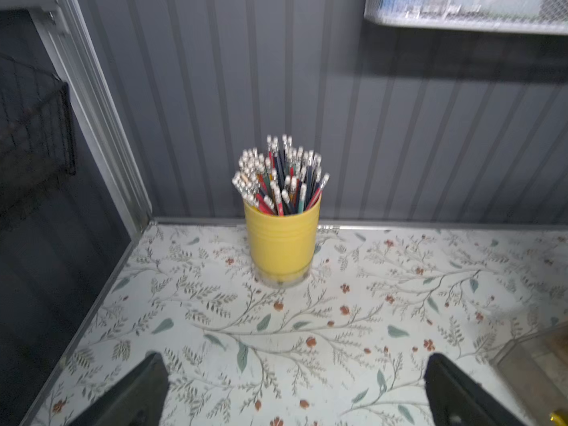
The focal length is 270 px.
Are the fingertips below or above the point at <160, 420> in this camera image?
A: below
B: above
B: above
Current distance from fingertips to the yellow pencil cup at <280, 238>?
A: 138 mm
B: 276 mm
B: 276 mm
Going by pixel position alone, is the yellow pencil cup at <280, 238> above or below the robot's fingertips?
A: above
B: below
A: above
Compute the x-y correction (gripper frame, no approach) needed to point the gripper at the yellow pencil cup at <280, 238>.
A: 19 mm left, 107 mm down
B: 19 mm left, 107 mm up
A: 19 mm left, 107 mm down
